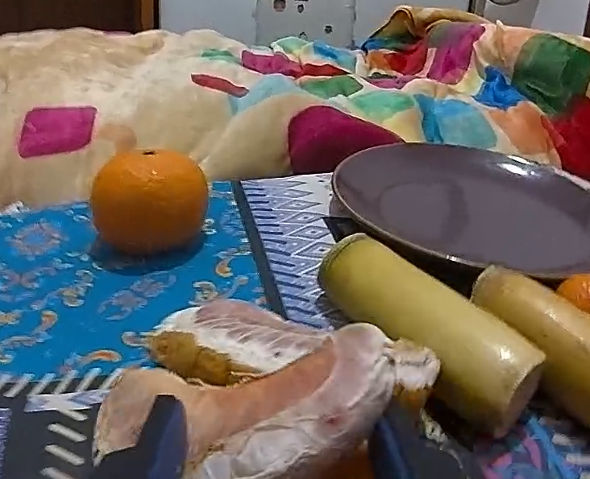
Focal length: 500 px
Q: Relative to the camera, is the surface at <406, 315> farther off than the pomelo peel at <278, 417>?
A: Yes.
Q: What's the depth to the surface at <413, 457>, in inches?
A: 3.4 inches.
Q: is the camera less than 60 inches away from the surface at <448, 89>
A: Yes.
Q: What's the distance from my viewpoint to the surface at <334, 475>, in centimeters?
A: 11.8 centimeters.
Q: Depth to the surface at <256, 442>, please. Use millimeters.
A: 104 millimeters.
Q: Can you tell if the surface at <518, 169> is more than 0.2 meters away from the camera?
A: Yes.
